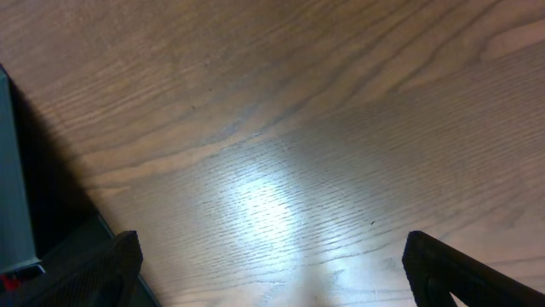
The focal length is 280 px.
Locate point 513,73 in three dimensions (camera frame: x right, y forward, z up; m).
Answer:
(0.208, 0.233, 0.067)

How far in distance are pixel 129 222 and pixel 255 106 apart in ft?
0.678

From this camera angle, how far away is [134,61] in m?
0.257

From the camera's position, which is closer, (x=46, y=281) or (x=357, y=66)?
(x=46, y=281)

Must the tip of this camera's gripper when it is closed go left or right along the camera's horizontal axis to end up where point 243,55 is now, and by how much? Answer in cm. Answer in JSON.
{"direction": "left", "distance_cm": 2.3}

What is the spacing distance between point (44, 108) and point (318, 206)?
30.1 cm

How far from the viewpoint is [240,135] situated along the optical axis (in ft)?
0.899

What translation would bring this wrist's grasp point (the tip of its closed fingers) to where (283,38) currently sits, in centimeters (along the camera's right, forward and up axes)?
(1.2, 14.5, 13.3)

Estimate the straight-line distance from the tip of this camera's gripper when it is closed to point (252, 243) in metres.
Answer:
0.237

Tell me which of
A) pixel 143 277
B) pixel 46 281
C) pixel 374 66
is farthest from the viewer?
pixel 143 277

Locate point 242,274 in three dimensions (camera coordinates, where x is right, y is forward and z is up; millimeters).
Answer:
(-34, 338, -149)

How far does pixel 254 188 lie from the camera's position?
29.4cm

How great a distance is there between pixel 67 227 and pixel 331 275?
30.0 cm

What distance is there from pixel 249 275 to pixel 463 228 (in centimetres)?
24.6

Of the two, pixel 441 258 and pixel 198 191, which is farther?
pixel 198 191

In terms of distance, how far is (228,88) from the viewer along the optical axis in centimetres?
25.9

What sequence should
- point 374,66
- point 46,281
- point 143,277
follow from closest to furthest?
point 46,281 → point 374,66 → point 143,277

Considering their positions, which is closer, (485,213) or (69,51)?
(69,51)

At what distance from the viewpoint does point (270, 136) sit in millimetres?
272

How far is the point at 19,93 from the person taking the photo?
277 millimetres

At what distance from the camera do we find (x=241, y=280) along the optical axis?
0.342 m

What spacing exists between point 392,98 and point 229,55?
0.499 ft

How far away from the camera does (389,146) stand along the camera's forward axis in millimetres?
265

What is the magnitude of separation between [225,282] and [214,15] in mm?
301

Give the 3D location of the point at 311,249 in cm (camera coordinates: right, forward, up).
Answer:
(4.7, 31.6, -11.1)

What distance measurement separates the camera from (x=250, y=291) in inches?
13.66

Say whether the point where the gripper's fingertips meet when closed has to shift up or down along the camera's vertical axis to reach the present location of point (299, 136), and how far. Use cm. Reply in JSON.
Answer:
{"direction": "up", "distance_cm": 5.1}
